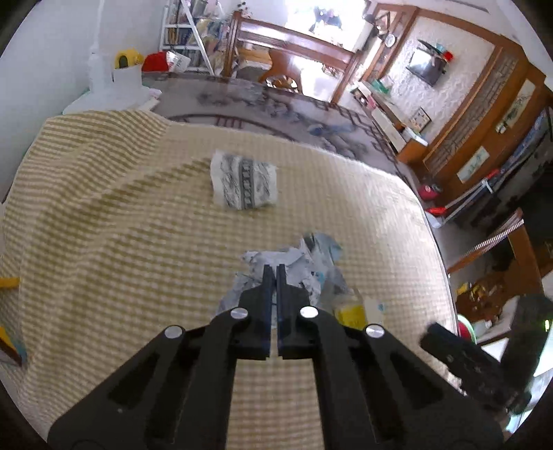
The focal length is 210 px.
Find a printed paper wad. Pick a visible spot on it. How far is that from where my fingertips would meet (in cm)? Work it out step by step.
Where the fingertips would meet: pixel (274, 272), depth ≈ 13.1 cm
Printed paper wad: pixel (244, 183), depth ≈ 24.8 cm
Forward = object depth − fingertip depth = 24.8 − 13.1 = 11.7 cm
Right of the fingertips ≈ -3.5 cm
Down from the fingertips ≈ -7.4 cm
Total distance = √(forward² + right² + down²) = √(11.7² + (-3.5)² + (-7.4)²) = 14.3 cm
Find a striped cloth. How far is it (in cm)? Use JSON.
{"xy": [104, 225], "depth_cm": 19.1}
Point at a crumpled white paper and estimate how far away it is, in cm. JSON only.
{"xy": [295, 263], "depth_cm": 18.5}
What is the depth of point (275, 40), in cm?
47.3
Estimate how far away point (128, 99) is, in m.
0.28
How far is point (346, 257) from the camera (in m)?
0.27
